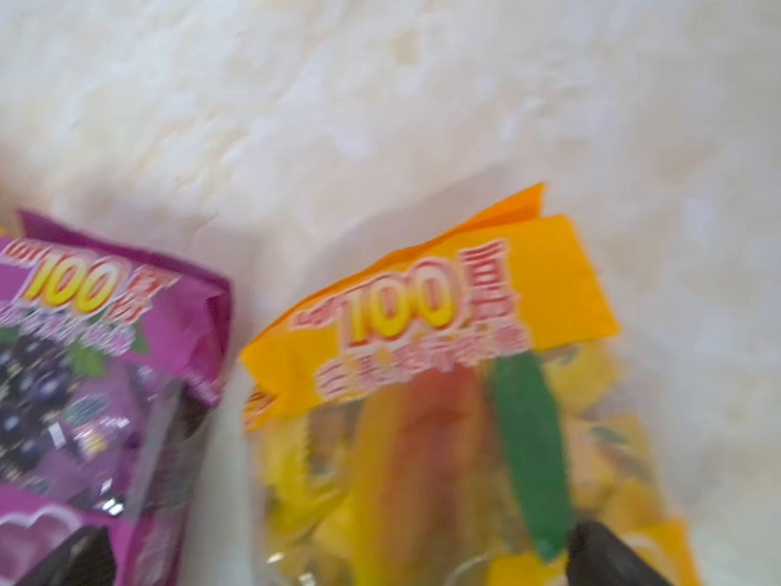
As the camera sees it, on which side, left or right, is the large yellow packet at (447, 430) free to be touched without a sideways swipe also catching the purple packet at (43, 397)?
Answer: Right
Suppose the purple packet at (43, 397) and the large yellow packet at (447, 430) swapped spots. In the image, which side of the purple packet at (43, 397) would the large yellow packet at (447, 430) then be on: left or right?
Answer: Left
